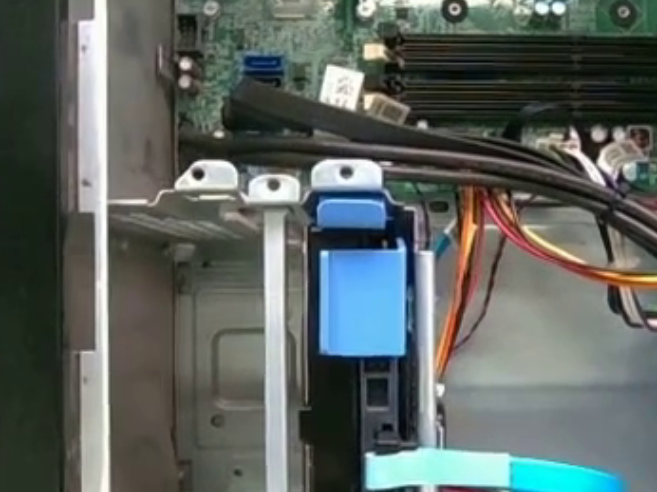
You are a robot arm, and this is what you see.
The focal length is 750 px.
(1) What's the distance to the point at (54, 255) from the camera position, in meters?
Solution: About 0.172 m.
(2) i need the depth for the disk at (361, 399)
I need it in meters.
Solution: About 0.188 m.
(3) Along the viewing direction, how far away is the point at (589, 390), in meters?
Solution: About 0.334 m.
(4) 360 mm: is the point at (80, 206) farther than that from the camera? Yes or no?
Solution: No.
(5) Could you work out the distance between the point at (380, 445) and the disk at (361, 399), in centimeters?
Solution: About 1.2 cm.
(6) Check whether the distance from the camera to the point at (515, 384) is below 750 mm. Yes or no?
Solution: Yes.
